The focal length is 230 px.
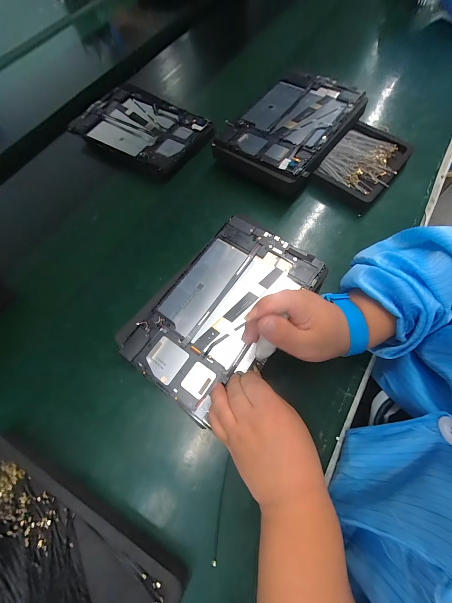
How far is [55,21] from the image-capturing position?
2.409 feet

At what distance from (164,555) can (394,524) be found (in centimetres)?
19.8

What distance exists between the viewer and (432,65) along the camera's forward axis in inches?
21.13

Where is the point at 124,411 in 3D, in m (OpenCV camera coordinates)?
(-0.118, 0.129, 0.273)

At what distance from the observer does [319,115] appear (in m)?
0.383

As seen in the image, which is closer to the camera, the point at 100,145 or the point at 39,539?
the point at 39,539

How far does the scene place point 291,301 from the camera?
0.627ft

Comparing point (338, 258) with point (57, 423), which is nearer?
point (57, 423)

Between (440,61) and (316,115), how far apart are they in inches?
17.80

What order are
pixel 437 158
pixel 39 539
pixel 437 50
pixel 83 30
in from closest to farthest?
1. pixel 39 539
2. pixel 437 158
3. pixel 437 50
4. pixel 83 30

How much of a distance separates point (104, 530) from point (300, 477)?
0.635ft

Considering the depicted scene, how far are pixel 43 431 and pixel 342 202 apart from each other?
49.9 cm

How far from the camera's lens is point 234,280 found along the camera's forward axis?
30.2cm

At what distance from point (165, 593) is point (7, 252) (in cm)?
51.9

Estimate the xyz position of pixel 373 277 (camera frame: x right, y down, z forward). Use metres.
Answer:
(0.143, -0.023, 0.228)

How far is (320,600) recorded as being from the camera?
5.78 inches

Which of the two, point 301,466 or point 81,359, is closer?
point 301,466

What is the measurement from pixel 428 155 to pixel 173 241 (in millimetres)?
463

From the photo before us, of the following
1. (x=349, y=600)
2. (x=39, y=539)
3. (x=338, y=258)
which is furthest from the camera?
(x=338, y=258)

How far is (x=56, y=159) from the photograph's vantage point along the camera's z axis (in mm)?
451

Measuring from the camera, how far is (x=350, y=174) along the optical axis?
0.366 metres

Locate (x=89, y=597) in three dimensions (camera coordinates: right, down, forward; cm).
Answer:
(-12.1, 26.3, 20.8)

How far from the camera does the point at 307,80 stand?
41.1 centimetres
